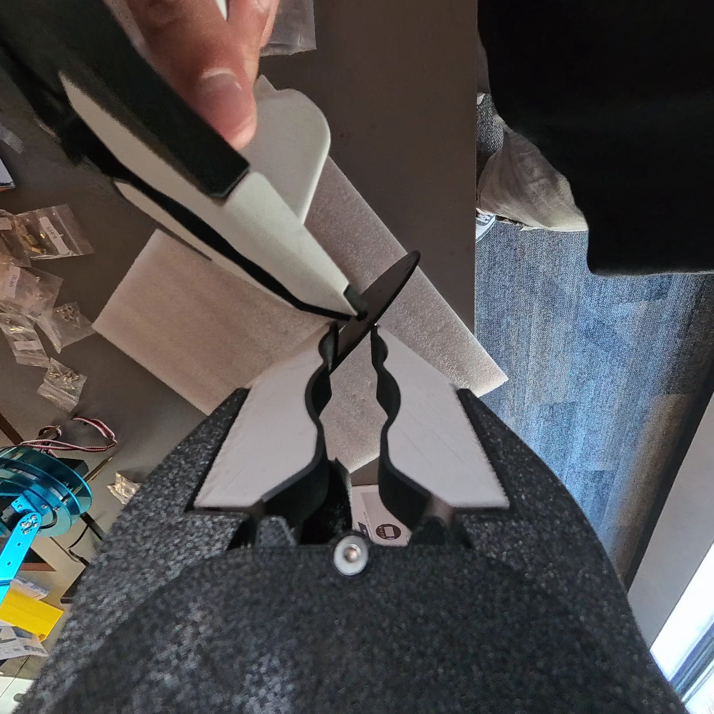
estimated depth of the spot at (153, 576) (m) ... 0.052
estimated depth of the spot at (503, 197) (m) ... 0.537
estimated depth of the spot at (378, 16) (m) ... 0.188
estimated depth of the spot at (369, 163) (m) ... 0.224
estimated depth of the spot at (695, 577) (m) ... 1.606
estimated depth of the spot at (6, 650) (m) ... 1.465
